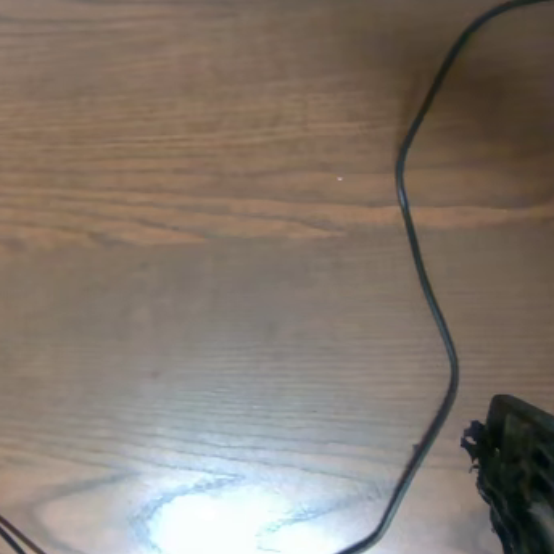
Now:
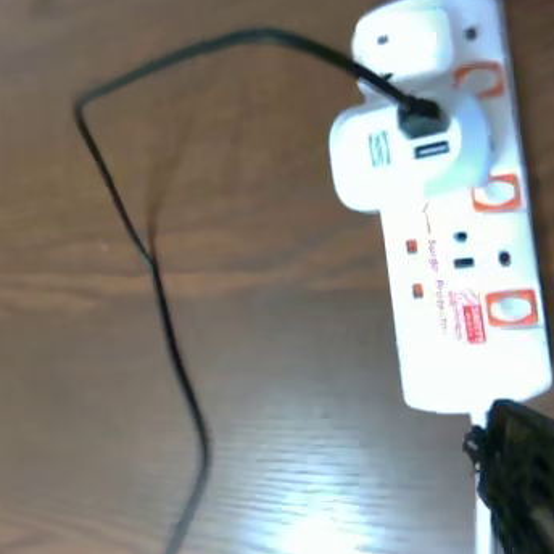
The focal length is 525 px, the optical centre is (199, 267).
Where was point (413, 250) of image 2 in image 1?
out of view
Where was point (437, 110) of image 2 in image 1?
out of view
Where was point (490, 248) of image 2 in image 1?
out of view
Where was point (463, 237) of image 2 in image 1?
out of view
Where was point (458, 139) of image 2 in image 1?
out of view
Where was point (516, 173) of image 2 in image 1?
out of view
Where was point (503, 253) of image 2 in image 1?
out of view
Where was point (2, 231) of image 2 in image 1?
[203, 156]
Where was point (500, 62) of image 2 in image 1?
out of view
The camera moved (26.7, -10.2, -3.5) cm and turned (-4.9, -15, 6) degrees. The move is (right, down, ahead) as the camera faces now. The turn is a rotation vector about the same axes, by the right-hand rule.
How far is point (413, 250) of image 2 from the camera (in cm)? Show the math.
Match in image 1: out of view, so can't triangulate
Estimated depth ≈ 26.1 cm
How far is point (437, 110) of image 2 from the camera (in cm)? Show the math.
Match in image 1: out of view, so can't triangulate
Estimated depth ≈ 20.7 cm
